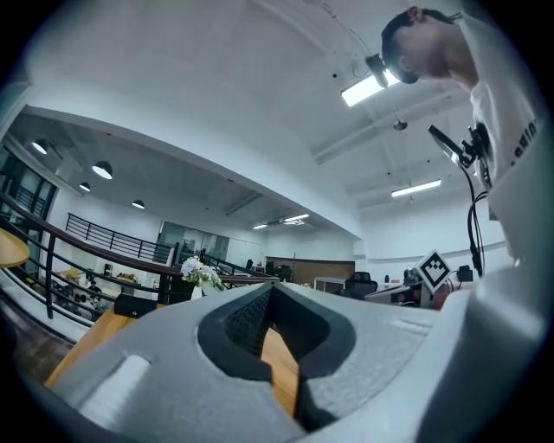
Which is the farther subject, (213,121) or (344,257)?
(344,257)

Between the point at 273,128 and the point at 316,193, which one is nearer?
the point at 273,128

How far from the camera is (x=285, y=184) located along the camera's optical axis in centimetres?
196.4

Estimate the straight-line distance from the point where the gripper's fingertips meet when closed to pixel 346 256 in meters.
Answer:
5.119

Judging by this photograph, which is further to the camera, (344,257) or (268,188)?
(344,257)

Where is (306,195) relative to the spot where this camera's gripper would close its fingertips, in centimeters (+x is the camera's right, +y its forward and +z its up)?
(56.8, 215.1, 49.0)

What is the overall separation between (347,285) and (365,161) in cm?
270.9

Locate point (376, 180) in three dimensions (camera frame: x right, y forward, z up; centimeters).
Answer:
(280.3, 300.8, 108.6)

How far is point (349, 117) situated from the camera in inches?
71.19

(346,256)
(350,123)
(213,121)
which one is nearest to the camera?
(213,121)

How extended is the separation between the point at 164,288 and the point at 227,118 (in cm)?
215.8

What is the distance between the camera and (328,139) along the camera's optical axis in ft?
7.739

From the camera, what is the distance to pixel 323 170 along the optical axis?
9.431 ft

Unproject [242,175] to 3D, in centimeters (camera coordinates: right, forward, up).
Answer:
(-38.0, 151.9, 54.0)

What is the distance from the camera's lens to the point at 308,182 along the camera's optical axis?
7.826ft

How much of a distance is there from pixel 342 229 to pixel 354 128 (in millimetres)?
2306

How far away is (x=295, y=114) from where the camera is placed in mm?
1996

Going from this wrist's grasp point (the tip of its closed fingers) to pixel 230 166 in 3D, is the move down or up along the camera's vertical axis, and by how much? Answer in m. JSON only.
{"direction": "up", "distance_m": 0.678}

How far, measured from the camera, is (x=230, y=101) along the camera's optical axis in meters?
1.601

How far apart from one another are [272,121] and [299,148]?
2.481ft

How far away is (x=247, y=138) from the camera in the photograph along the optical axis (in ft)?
5.510

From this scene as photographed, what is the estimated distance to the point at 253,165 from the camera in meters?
1.649

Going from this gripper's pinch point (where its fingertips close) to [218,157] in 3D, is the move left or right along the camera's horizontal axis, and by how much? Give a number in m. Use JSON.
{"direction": "left", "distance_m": 0.644}

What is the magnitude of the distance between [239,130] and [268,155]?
565 mm

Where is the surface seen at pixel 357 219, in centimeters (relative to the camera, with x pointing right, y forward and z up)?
(263.1, 377.2, 1.2)

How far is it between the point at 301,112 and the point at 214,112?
1482 mm

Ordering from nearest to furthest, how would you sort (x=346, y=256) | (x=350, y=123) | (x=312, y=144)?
(x=350, y=123) < (x=312, y=144) < (x=346, y=256)
